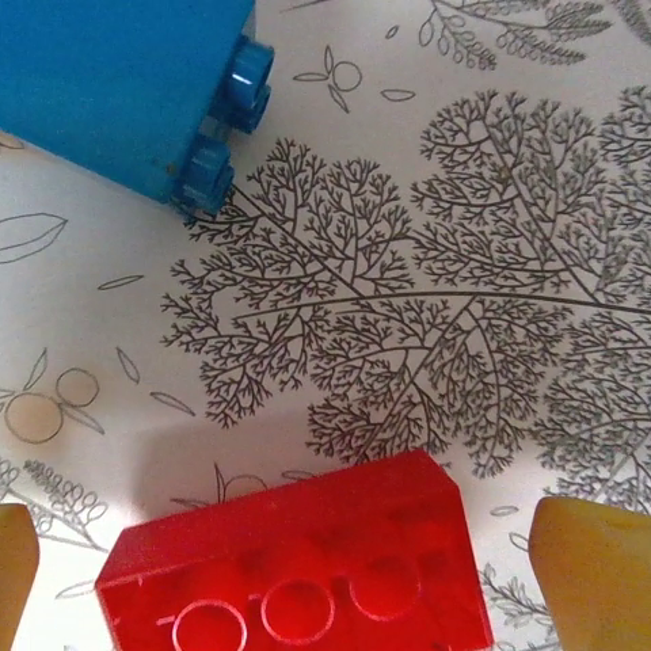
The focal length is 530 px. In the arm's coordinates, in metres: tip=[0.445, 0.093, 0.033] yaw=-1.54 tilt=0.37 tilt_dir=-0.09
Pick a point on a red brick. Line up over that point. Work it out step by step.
Red brick: at (301, 570)
Where the gripper would land: (284, 526)
Offset right in the image ≈ 0.003 m
Offset up in the image ≈ -0.006 m
Image right, in the arm's axes = (cos(yaw), sin(yaw)) = (cos(-1.54), sin(-1.54)) = (0.031, -1.000)
Image up, in the arm's axes = (-sin(yaw), cos(yaw)) = (1.000, 0.031)
Move = offset right × image right + offset up × image up = 0.003 × (0.031, -1.000) + (-0.006) × (1.000, 0.031) = (-0.006, -0.003) m
Goal = tip + move = (0.445, 0.093) + (-0.006, -0.003) = (0.439, 0.090) m
Distance to move = √((-0.006)² + (-0.003)²) = 0.007 m
Lined up before moving (within 0.02 m)? 0.007 < 0.02, so yes
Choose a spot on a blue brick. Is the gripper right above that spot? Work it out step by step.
Blue brick: at (84, 75)
Where the gripper would land: (284, 526)
Offset right in the image ≈ -0.028 m
Offset up in the image ≈ 0.072 m
Image right, in the arm's axes = (cos(yaw), sin(yaw)) = (cos(-1.54), sin(-1.54)) = (0.031, -1.000)
Image up, in the arm's axes = (-sin(yaw), cos(yaw)) = (1.000, 0.031)
Move = offset right × image right + offset up × image up = -0.028 × (0.031, -1.000) + 0.072 × (1.000, 0.031) = (0.071, 0.030) m
Goal = tip + move = (0.445, 0.093) + (0.071, 0.030) = (0.516, 0.123) m
Distance to move = √(0.071² + 0.030²) = 0.077 m
Lined up (within 0.02 m)? 0.077 ≥ 0.02, so no
